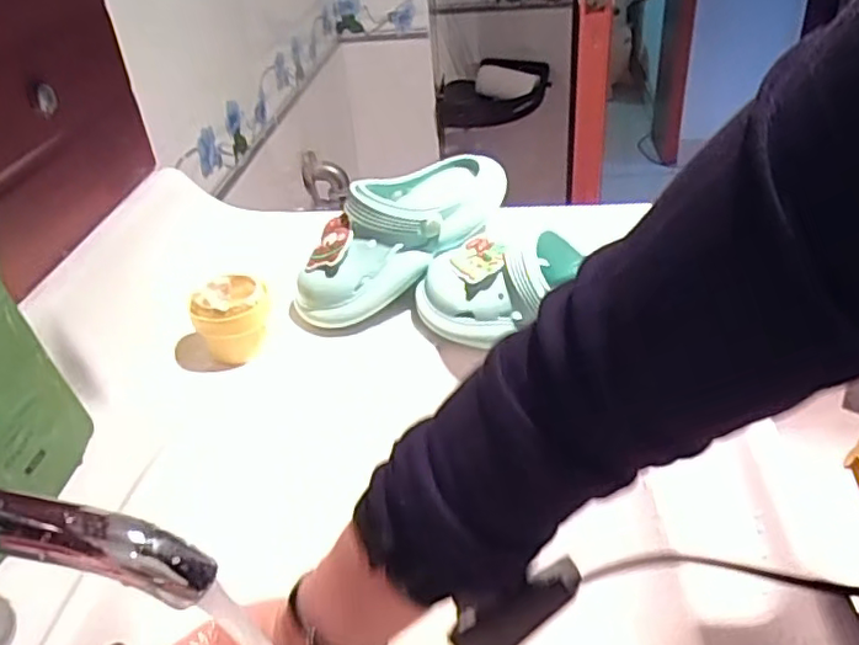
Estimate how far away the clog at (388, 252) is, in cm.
56.6
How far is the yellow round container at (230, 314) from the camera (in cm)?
53.5
